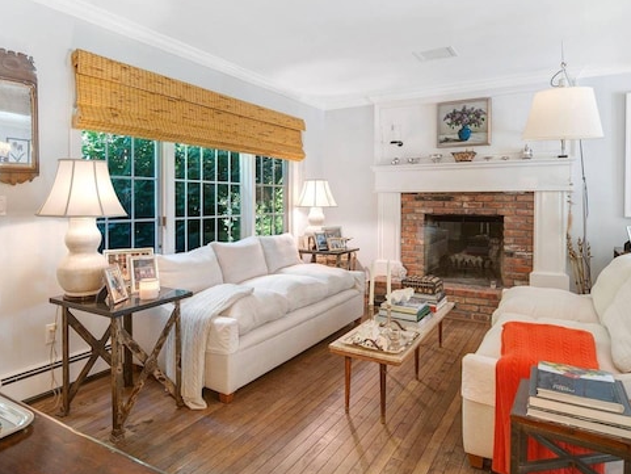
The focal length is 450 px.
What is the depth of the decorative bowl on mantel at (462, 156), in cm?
483.2
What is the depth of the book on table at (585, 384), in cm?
154.2
